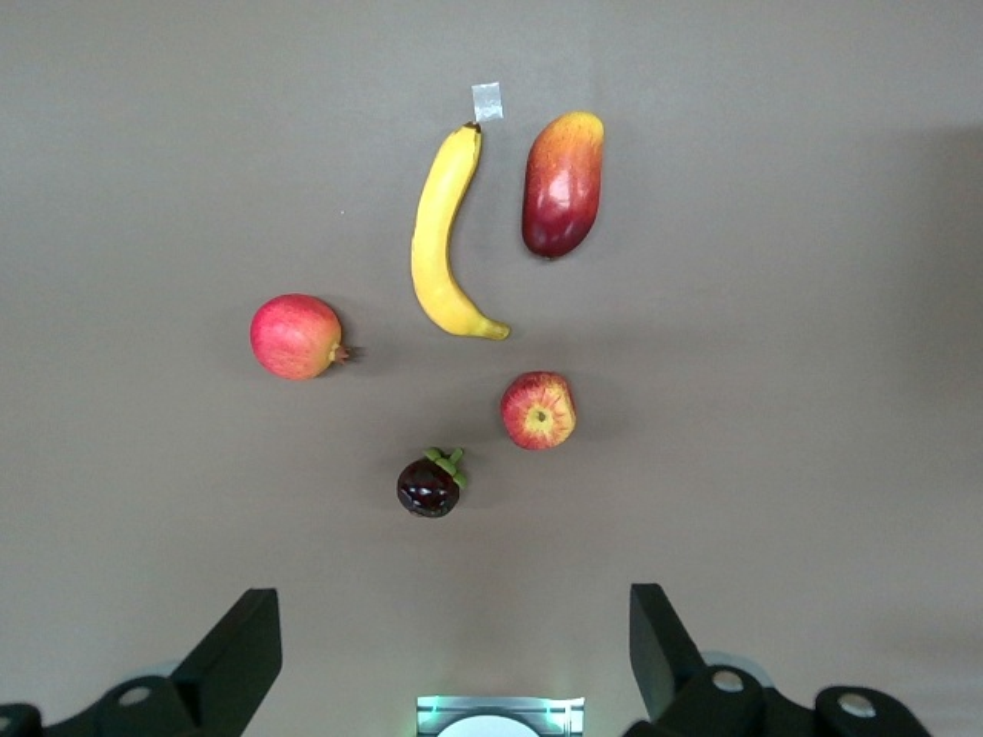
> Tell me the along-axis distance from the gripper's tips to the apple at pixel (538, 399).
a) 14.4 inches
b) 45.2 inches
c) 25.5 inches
a)
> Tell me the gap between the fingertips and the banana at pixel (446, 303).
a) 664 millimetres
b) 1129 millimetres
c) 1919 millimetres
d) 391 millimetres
d)
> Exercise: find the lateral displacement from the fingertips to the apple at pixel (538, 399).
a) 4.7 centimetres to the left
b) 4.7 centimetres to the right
b)
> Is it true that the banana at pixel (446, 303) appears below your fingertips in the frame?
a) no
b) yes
a)
